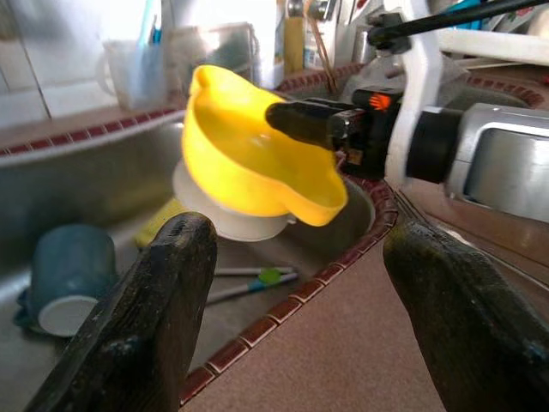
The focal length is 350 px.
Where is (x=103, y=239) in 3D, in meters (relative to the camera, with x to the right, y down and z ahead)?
(-0.189, 0.038, 0.372)

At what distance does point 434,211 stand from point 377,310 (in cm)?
11.9

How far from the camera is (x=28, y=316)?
13.04 inches

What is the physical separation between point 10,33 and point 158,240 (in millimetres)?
427

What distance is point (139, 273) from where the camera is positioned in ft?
0.22

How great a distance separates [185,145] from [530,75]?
0.69 meters

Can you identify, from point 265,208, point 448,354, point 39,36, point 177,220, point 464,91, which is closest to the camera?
point 448,354

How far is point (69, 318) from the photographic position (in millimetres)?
317

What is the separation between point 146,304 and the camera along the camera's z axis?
6.1 centimetres

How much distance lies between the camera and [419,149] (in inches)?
8.23

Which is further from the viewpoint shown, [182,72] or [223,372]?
[182,72]

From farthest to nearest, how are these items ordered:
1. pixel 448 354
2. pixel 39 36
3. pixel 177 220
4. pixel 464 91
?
pixel 464 91 → pixel 39 36 → pixel 177 220 → pixel 448 354

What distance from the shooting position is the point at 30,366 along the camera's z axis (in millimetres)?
315

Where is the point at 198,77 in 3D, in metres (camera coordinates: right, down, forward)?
(-0.060, -0.097, 0.263)

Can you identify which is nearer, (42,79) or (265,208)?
(265,208)

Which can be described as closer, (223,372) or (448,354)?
(448,354)

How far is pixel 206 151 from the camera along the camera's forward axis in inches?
8.21

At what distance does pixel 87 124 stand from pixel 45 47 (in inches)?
3.74

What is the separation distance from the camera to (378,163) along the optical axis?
0.23 meters

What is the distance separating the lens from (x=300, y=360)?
6.22 inches

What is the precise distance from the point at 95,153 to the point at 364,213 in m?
0.30

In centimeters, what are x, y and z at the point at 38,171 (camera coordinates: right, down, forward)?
(-24.6, -3.4, 35.1)

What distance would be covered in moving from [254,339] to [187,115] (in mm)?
145
